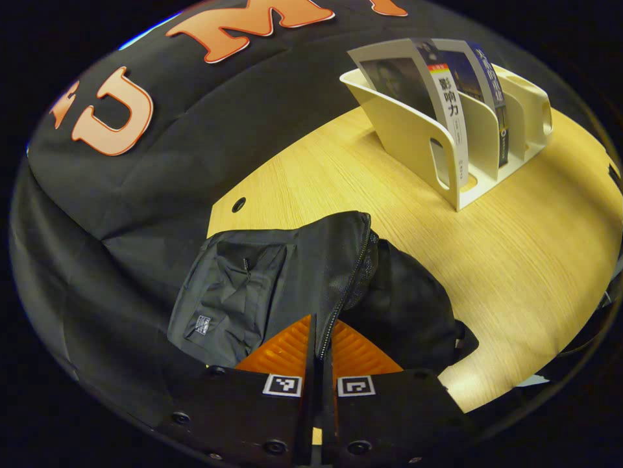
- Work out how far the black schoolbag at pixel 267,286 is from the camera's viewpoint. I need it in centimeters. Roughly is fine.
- 27cm
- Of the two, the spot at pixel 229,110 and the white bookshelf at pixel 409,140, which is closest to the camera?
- the white bookshelf at pixel 409,140
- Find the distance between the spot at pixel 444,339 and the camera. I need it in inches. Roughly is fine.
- 5in
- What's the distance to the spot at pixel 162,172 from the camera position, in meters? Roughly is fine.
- 0.52m
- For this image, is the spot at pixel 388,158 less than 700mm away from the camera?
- yes
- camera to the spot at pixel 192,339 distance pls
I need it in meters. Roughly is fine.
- 0.25m
